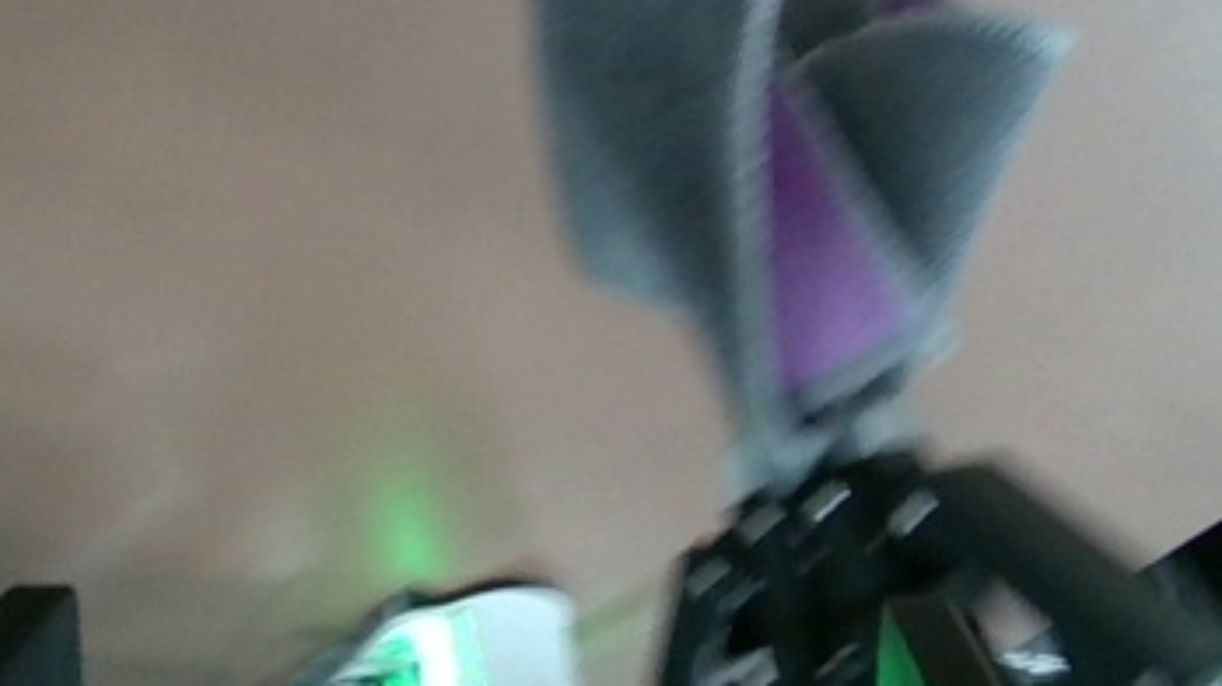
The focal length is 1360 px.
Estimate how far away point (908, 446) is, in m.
0.309
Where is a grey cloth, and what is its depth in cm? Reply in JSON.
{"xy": [786, 127], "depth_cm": 27.5}
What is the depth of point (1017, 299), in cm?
95.0
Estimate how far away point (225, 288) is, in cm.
71.7
